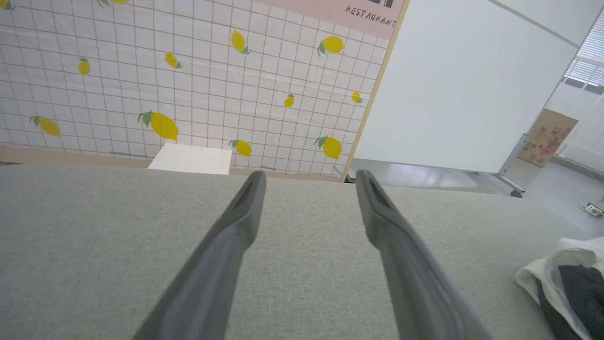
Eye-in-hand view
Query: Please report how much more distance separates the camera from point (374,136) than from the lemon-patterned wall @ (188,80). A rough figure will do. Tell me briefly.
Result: 43 centimetres.
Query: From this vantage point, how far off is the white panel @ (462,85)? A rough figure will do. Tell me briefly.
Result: Around 109 centimetres.
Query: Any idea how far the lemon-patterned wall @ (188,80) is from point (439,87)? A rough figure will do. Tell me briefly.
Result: I get 106 centimetres.
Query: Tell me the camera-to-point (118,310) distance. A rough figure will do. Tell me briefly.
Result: It's 16 centimetres away.
